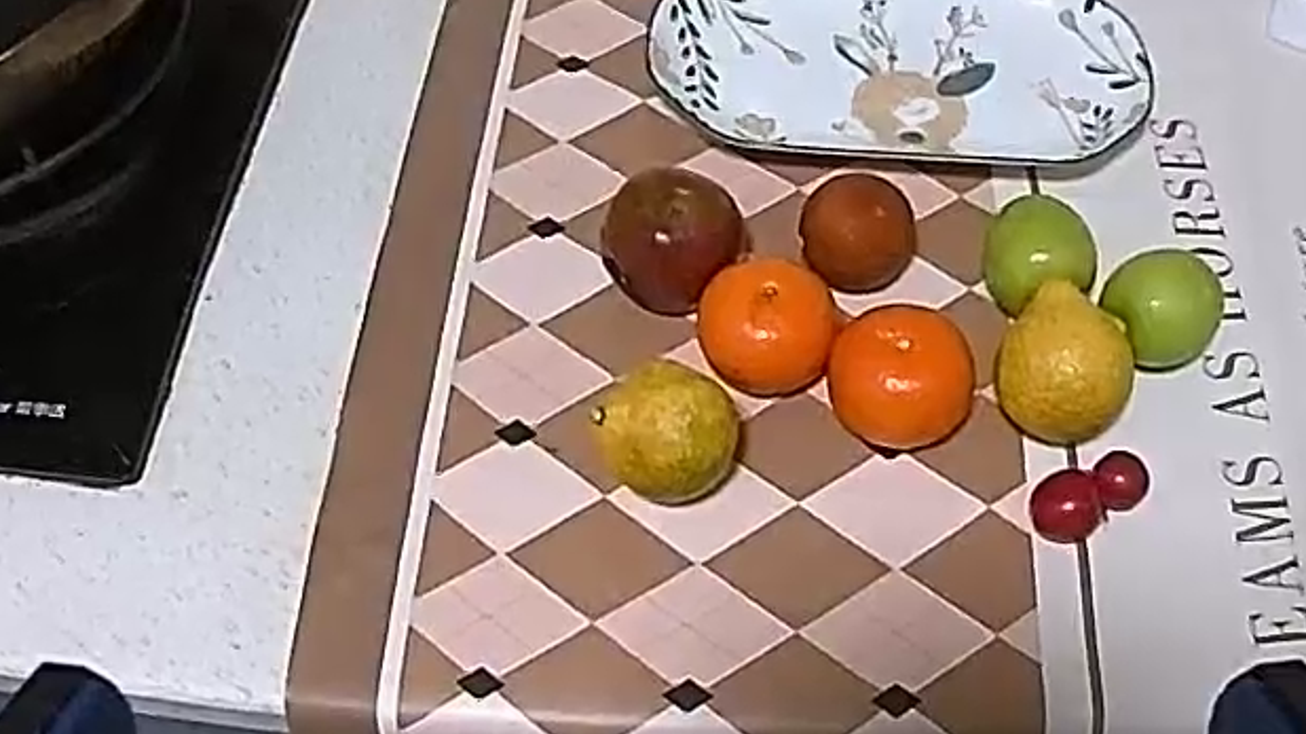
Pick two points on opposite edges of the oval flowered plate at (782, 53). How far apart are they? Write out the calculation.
True span ~ 27.9 cm
Edge pixels: (650, 44), (1150, 74)
Span in the image = sqrt((1150 - 650)**2 + (74 - 44)**2) = 501 px
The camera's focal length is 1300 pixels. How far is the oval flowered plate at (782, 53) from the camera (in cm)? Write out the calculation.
Distance from the camera = focal length * true span / span in the image = 1300 * 27.9 / 501 = 72.4 cm
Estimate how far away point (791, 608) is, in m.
0.523
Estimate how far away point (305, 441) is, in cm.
57.7
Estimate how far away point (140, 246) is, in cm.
64.6
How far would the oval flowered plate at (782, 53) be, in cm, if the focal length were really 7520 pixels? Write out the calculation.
Distance from the camera = focal length * true span / span in the image = 7520 * 27.9 / 501 = 418.8 cm
